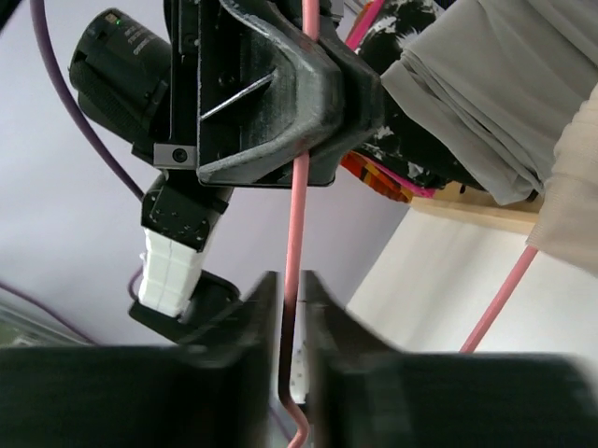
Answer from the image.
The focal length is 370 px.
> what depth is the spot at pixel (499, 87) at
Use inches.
14.5 inches.
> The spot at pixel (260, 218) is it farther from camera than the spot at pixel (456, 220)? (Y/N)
Y.
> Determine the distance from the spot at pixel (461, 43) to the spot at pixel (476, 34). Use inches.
0.6 inches.
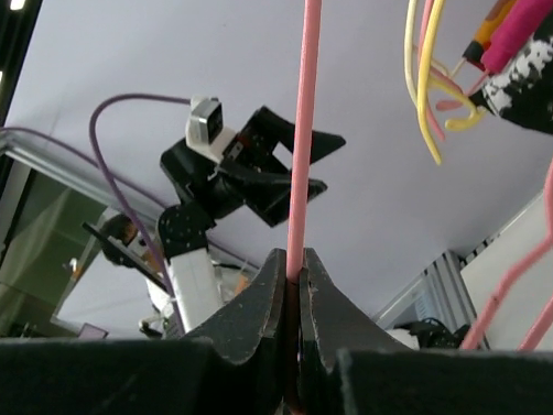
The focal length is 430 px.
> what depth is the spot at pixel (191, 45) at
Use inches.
30.0 inches.
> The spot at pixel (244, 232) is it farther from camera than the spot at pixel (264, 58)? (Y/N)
Y.
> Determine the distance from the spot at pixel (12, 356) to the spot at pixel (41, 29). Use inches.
35.5 inches.
